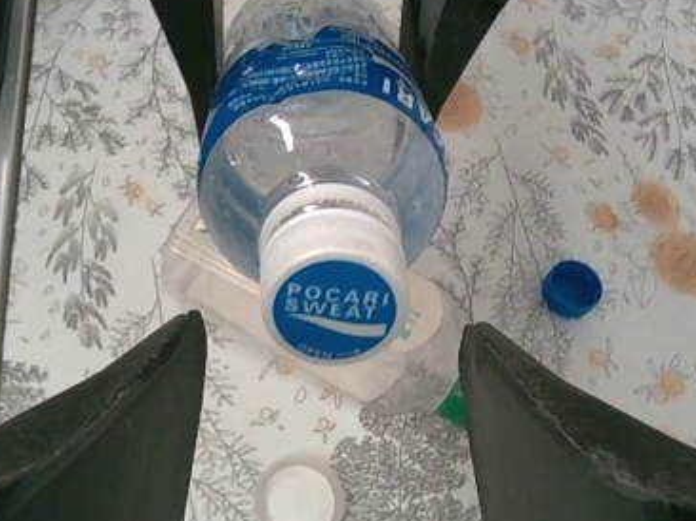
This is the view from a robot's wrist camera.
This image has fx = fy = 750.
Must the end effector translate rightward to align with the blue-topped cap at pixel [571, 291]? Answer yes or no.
yes
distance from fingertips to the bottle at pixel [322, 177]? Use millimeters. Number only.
36
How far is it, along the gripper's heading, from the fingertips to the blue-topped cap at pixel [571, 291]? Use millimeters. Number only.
168
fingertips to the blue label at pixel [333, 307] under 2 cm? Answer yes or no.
yes
